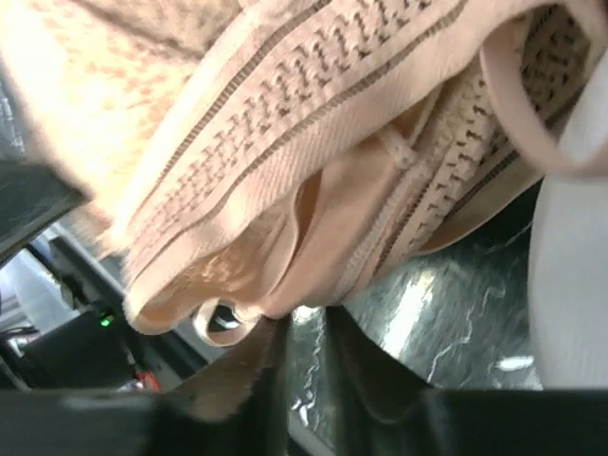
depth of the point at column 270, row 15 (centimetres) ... 8.5
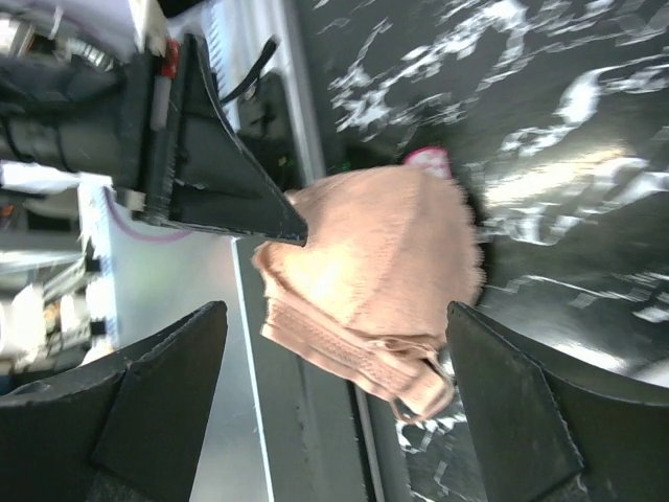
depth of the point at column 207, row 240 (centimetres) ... 48.7
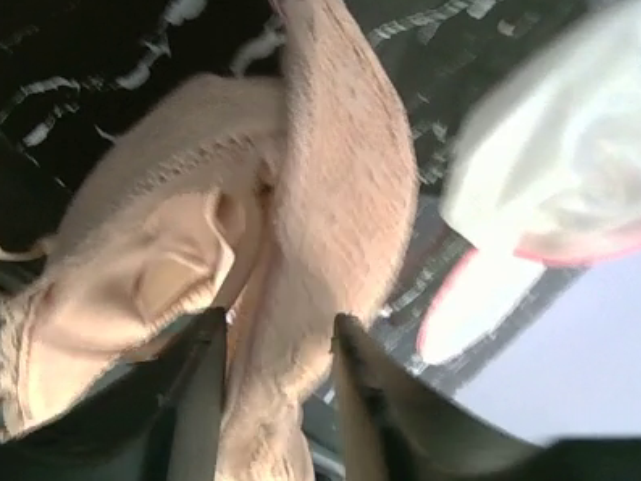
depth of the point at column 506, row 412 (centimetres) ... 90.0
